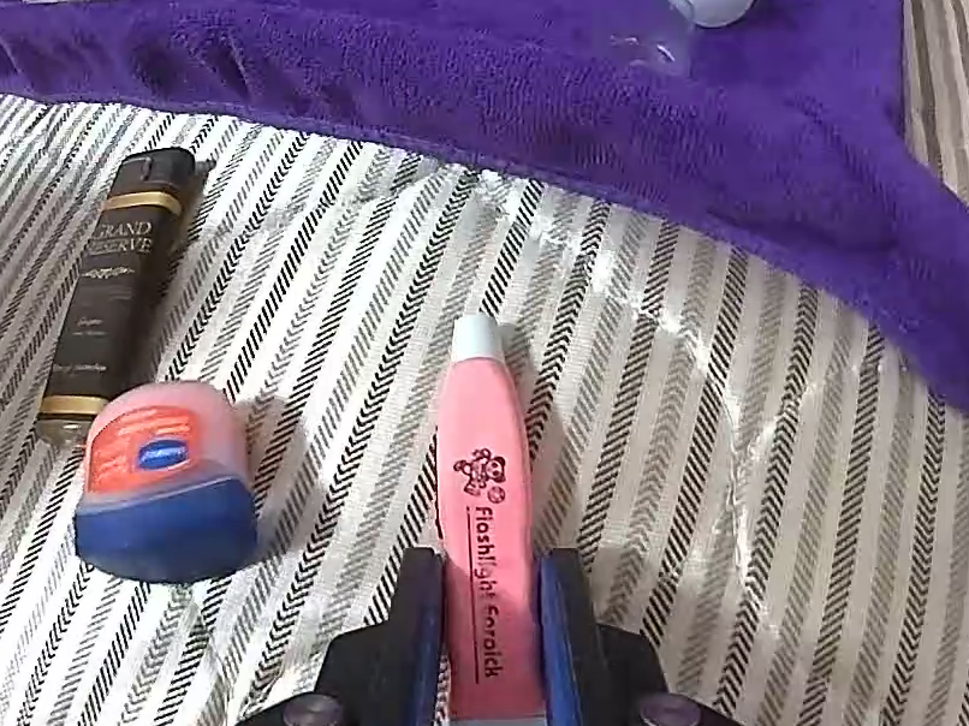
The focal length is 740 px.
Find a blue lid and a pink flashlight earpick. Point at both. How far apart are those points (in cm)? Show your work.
Blue lid: at (168, 535), depth ≈ 11.9 cm
Pink flashlight earpick: at (492, 530), depth ≈ 12.0 cm
Difference across the image ≈ 5.7 cm
Depth difference = 12.0 - 11.9 = 0.1 cm
Total distance = √(difference across the image² + depth difference²) = √(5.7² + 0.1²) = 5.7 cm
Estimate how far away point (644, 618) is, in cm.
12.2
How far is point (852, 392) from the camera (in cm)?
13.6
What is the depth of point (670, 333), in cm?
14.5
